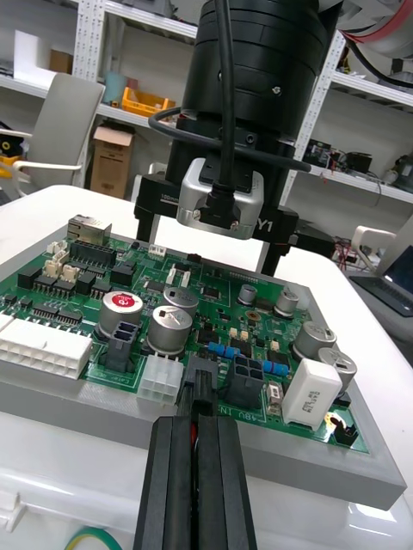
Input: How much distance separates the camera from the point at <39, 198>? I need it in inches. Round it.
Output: 27
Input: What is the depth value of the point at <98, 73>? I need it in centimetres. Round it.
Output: 216
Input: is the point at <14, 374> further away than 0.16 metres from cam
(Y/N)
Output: N
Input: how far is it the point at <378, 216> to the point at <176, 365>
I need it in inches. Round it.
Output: 125
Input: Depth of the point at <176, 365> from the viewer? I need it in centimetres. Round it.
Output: 13
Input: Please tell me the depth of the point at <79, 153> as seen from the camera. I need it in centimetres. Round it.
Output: 118
